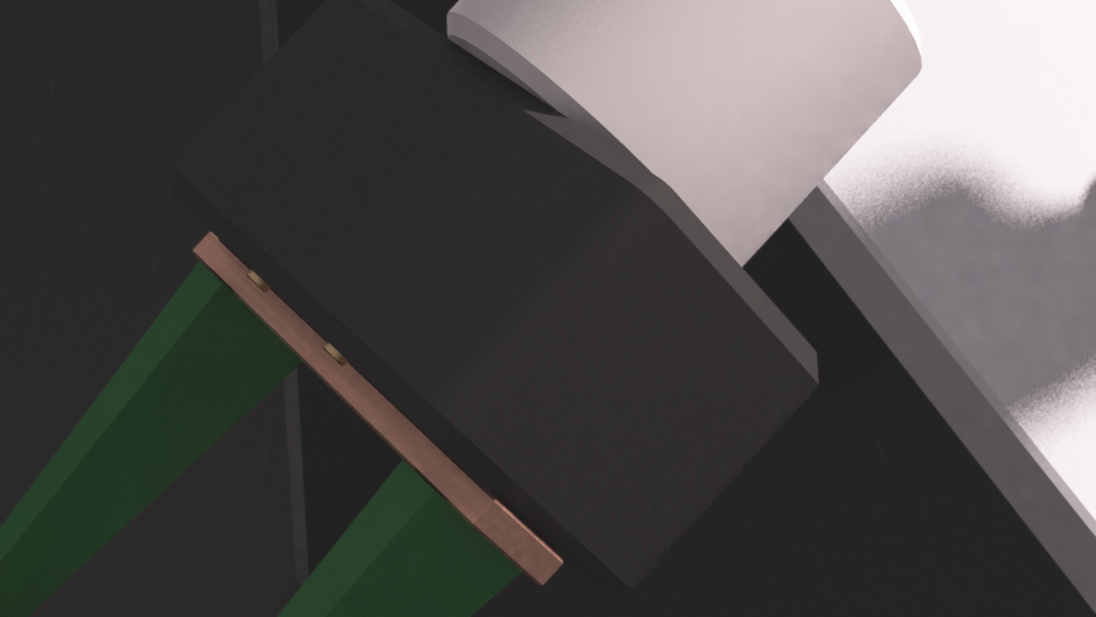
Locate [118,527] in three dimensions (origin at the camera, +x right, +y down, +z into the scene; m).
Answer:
(-0.085, 0.043, 0.497)

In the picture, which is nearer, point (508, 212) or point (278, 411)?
point (508, 212)

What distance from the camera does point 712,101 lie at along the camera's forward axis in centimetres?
43.5

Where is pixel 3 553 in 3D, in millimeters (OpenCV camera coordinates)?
(-106, 48, 488)

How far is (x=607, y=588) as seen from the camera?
0.433 meters

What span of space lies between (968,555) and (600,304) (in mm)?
1239

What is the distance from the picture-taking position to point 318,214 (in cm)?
45.2

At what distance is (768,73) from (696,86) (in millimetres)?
13

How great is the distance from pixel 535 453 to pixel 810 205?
1.169ft

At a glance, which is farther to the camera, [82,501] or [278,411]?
[278,411]

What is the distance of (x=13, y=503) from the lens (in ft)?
5.236

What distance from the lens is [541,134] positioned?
1.402 feet

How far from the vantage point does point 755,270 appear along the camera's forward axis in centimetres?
153.9

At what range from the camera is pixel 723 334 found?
0.420 m

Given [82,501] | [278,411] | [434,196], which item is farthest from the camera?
[278,411]

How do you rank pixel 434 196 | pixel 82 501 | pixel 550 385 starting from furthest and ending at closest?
pixel 82 501 > pixel 434 196 > pixel 550 385

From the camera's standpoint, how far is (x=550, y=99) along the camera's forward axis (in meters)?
0.436

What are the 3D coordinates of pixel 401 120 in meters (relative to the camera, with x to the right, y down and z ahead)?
(-0.026, -0.034, 0.454)

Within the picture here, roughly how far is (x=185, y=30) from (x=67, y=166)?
0.154 m

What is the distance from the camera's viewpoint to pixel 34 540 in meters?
0.489

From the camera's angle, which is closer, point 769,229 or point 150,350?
point 769,229

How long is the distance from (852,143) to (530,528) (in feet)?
0.325
